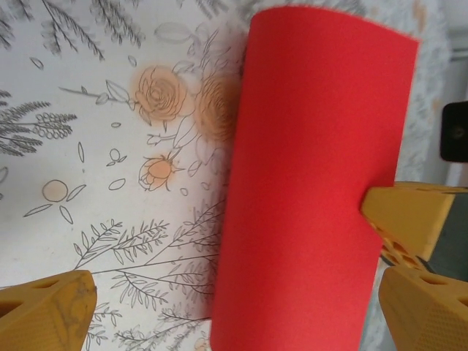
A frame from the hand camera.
Along the gripper's own axes, the red paper sheet seen at [329, 73] is offset from the fingertips by 2 inches right, 2 inches up and 3 inches forward.
